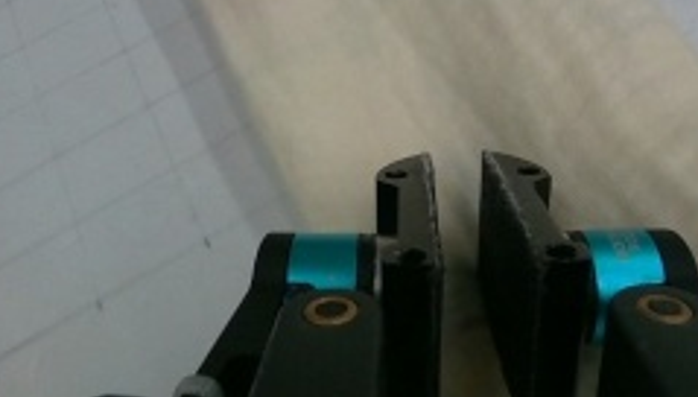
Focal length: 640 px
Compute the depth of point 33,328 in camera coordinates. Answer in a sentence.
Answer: I'd say 127 millimetres.
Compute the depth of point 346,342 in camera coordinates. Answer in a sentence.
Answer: I'd say 64 millimetres.
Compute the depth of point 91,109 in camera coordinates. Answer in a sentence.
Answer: I'd say 150 millimetres.
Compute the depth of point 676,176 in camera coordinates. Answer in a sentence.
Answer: I'd say 110 millimetres.
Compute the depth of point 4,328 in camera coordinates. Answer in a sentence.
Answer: I'd say 129 millimetres.
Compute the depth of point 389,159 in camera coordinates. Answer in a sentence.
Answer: I'd say 125 millimetres.
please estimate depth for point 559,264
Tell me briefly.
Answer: Maybe 72 millimetres.
